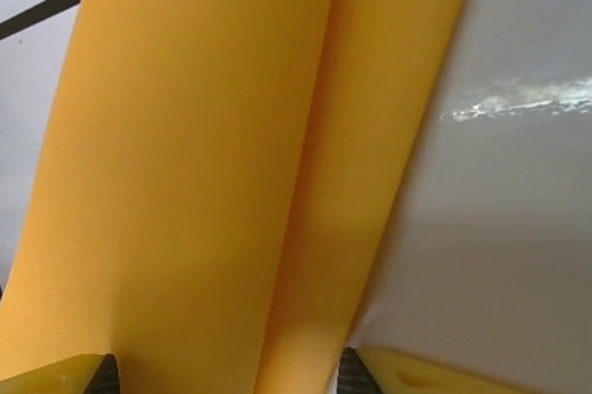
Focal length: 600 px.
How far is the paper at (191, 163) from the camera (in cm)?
8.3
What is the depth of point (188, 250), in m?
0.083
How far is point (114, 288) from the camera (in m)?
0.087
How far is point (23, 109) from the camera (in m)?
0.152
